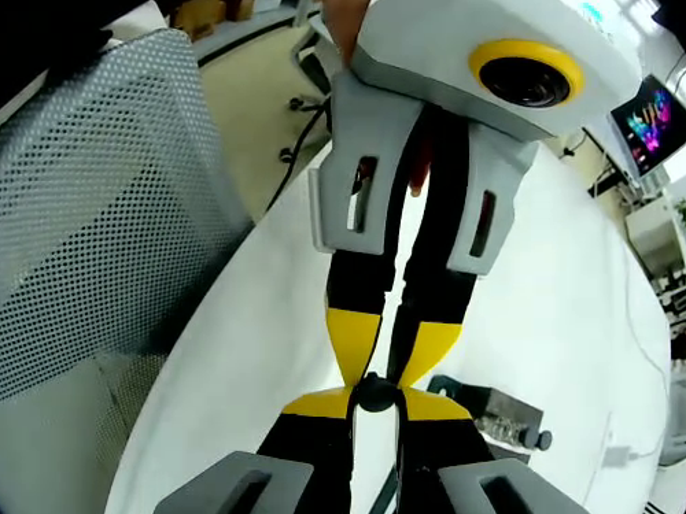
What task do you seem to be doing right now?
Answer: It looks like a small dark round object is being held or passed between my gripper and another one facing it.
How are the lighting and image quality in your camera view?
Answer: Bright, overexposed in places and slightly blurry.
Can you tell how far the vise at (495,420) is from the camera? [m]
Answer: ~0.174 m
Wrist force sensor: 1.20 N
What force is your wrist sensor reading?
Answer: My wrist force sensor reads 1.20 N.
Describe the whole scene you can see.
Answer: Two grippers with black and yellow fingers meet tip to tip above a white table, with a small dark round object between them. A dark metal device with knobs sits on the table, and a grey mesh chair back is on the left. A monitor with a colourful display and other clutter are in the background on the right.
